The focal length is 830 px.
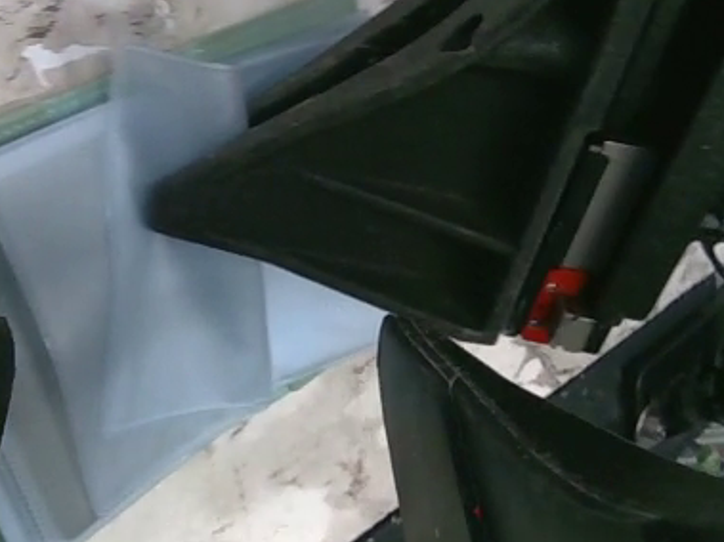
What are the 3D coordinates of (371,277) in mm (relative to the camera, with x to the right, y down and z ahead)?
(1, 1, 183)

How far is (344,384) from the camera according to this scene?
271 millimetres

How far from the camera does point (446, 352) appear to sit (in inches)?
4.91

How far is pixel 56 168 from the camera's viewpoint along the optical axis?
6.77 inches

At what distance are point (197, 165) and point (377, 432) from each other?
140mm

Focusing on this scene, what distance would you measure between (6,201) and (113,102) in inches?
1.37

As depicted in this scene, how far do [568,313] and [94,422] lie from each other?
0.108 m

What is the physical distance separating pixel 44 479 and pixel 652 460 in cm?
14.2

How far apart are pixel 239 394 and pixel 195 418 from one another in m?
0.014

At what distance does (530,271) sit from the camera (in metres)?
0.172

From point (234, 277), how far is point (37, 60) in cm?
7.4

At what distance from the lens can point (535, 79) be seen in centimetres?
15.6

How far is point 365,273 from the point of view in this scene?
0.183 meters

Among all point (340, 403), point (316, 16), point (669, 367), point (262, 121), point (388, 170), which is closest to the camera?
point (388, 170)

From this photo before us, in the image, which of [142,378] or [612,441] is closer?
[612,441]

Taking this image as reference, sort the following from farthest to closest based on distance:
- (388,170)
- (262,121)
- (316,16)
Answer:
(316,16) > (262,121) > (388,170)

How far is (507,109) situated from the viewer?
0.528 ft

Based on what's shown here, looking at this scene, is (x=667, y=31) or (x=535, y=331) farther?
(x=535, y=331)

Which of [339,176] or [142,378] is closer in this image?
[339,176]

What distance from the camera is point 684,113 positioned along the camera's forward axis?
149 mm

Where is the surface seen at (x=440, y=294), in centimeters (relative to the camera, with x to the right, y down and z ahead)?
(1.6, 0.5, 18.2)

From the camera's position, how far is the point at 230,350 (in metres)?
0.218

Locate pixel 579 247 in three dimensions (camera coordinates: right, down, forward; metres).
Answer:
(0.041, -0.005, 0.169)
